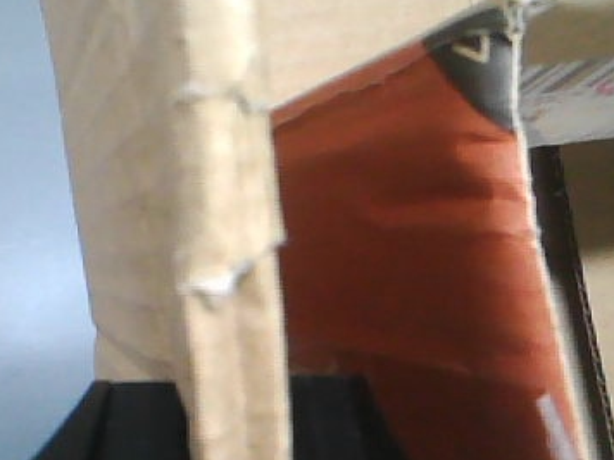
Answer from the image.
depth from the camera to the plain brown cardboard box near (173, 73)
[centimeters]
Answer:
9.2 cm or so.
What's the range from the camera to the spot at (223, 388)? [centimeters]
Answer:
I'd say 8.8 cm.
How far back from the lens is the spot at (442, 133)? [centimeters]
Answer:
Its depth is about 14.7 cm.
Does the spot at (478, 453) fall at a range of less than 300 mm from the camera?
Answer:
Yes
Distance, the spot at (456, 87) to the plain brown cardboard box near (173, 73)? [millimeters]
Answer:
69 mm or so.
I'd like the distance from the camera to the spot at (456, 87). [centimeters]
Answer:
Maybe 14.8 cm.
